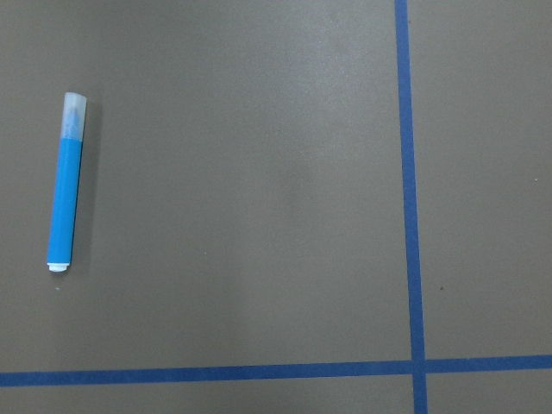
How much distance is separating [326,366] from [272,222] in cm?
11.4

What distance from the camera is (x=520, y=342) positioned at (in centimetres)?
29.9

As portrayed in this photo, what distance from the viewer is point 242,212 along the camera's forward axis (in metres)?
0.307

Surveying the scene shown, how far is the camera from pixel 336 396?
0.293m

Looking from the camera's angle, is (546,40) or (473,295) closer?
(473,295)

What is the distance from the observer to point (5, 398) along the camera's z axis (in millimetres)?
289

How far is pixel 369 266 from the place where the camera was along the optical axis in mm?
304

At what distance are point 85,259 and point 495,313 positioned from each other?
31.3 centimetres

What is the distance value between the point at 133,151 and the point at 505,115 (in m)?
0.298

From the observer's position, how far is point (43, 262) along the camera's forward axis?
300mm

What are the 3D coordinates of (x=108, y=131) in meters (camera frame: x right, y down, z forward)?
(-0.132, -0.058, 0.312)

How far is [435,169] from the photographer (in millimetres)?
313

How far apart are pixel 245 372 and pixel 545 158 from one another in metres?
0.287

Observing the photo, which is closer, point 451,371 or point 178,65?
point 451,371

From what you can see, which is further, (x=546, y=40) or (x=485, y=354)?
(x=546, y=40)

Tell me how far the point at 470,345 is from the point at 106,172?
307mm

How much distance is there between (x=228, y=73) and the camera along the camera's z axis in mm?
319

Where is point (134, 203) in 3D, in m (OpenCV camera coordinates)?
(-0.109, -0.001, 0.306)

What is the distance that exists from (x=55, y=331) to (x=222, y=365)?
0.126 metres

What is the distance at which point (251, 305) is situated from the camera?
0.982ft

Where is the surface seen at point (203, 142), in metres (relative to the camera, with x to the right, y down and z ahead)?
(-0.057, -0.049, 0.312)
